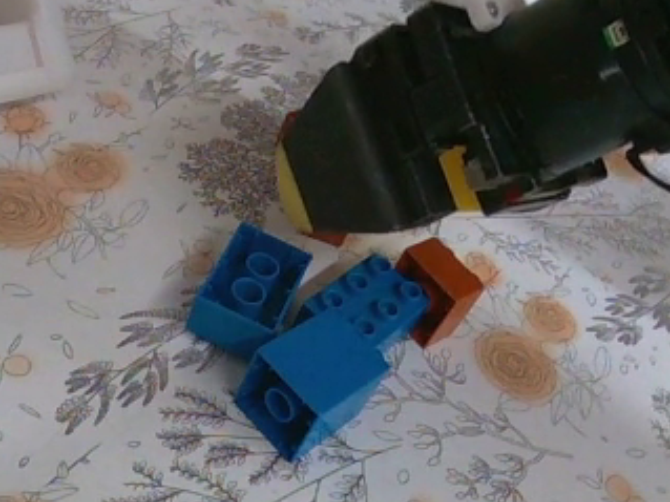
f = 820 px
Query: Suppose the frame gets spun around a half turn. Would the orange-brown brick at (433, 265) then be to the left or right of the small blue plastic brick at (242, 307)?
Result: left
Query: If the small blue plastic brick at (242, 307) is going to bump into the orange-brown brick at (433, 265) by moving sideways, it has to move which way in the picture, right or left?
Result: right
